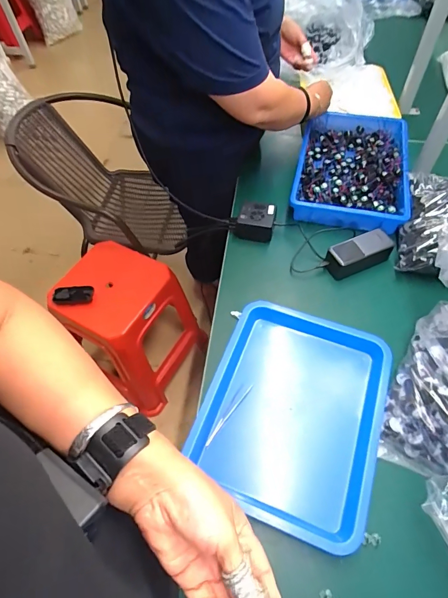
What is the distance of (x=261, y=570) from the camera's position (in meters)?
0.29

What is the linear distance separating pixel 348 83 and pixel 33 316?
1180 millimetres

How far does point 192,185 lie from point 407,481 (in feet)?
2.81

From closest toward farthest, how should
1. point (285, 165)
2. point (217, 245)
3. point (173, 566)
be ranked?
point (173, 566) < point (285, 165) < point (217, 245)

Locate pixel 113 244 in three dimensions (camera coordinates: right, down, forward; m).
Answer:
(-0.356, -0.176, 1.154)

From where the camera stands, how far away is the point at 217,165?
0.95 metres

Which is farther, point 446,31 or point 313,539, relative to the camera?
point 446,31

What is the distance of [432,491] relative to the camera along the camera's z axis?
42.9 centimetres

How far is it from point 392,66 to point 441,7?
0.82m

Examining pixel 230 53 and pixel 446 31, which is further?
pixel 446 31

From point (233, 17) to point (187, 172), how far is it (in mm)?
437

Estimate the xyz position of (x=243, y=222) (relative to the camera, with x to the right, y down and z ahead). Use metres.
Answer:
(0.043, -0.164, 0.772)

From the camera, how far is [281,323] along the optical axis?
2.137 ft

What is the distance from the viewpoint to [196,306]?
161.9 cm

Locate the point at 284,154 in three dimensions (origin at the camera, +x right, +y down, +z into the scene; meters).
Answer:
(0.168, -0.399, 0.991)

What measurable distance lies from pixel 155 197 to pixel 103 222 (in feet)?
0.74

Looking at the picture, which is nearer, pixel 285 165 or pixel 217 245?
pixel 285 165

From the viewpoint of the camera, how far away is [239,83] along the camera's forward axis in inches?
25.06

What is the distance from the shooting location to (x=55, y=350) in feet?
1.03

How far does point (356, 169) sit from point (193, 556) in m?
0.86

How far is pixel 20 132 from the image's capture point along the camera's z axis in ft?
3.92

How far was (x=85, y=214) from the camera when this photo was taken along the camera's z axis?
1.35 m

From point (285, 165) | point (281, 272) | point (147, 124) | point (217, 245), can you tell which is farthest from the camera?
point (217, 245)
